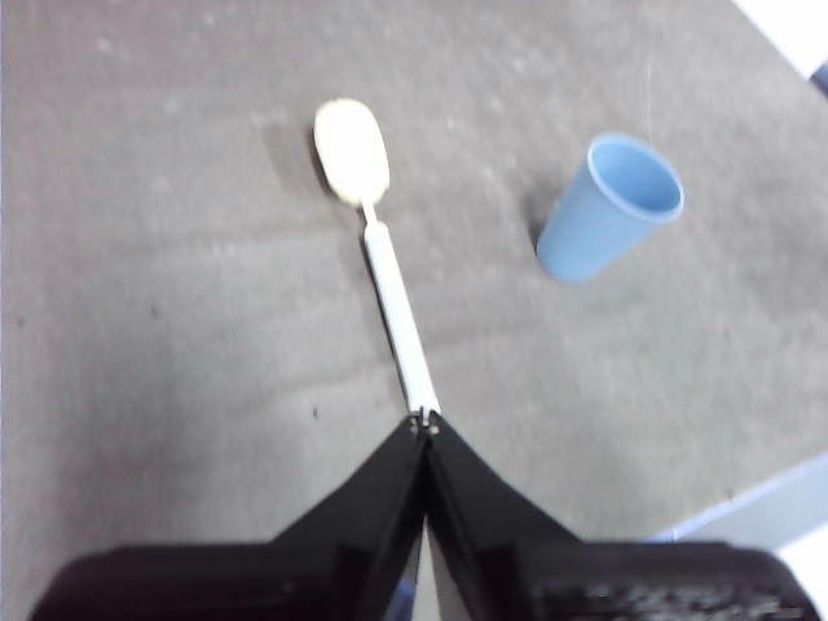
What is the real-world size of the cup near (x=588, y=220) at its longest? 12.4 cm.
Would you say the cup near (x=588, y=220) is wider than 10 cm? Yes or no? No
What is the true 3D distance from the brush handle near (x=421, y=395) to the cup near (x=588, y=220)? Roughly 18.7 cm.
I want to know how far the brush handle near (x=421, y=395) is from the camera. Estimated at 40.3 cm.
